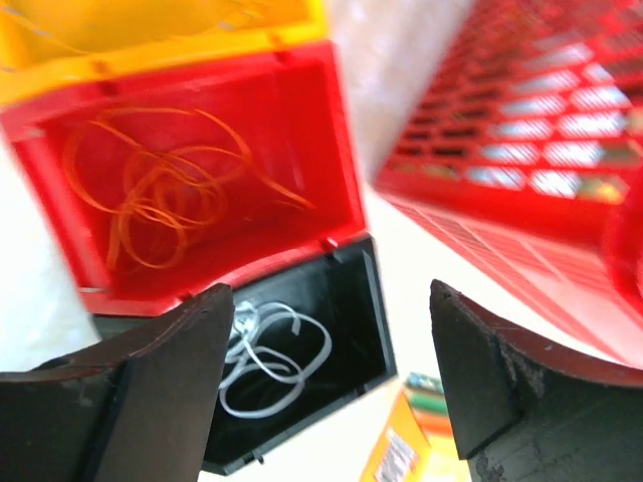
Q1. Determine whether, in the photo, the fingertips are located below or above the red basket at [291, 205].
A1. The fingertips appear below the red basket at [291, 205] in the photo.

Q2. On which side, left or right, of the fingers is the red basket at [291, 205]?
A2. Easy: left.

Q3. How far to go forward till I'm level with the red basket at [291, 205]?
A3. 5.5 inches along the approach axis.

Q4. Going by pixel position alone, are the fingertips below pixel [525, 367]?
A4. No.

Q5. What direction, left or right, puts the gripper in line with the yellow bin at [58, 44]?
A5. Left.

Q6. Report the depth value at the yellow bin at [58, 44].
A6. 9.0 inches from the camera.

